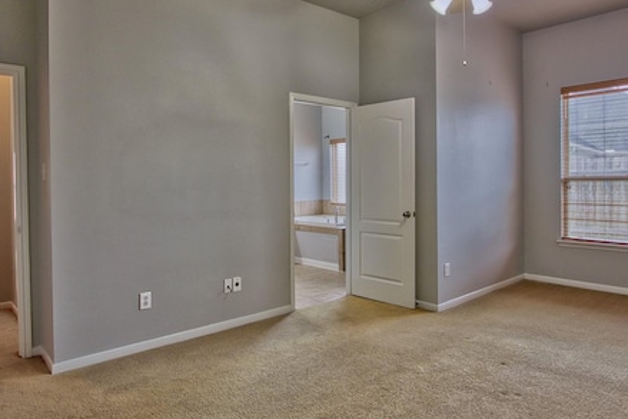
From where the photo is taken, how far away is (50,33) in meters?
3.14

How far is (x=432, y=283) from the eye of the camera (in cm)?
447

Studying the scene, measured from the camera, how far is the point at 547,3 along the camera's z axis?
4391 mm

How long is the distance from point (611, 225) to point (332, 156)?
4.33 meters

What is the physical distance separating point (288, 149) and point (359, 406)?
2.45m

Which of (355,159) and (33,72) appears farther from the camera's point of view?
(355,159)

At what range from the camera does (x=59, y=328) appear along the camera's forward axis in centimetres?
328

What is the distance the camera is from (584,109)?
16.4 ft

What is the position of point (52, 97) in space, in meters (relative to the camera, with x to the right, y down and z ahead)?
(-1.73, -0.75, 3.17)

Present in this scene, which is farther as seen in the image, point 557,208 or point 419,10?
point 557,208

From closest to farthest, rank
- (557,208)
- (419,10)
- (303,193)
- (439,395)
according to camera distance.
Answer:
(439,395), (419,10), (557,208), (303,193)

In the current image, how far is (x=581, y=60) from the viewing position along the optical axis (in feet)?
16.1

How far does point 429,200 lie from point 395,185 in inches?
15.2

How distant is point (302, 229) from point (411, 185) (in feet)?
9.02

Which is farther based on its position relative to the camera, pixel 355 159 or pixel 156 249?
pixel 355 159

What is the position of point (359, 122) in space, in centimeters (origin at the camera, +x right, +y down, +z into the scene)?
(50, -94, 489)

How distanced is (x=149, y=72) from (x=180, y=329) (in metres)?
2.02

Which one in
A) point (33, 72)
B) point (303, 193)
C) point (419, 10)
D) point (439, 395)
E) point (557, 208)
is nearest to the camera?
point (439, 395)

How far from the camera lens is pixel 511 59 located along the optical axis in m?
5.26

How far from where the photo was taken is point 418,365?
320 cm

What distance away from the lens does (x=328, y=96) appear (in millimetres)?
4678

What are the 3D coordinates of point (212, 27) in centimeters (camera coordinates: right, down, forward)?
(-84, -152, 383)

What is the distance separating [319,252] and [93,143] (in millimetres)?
3957
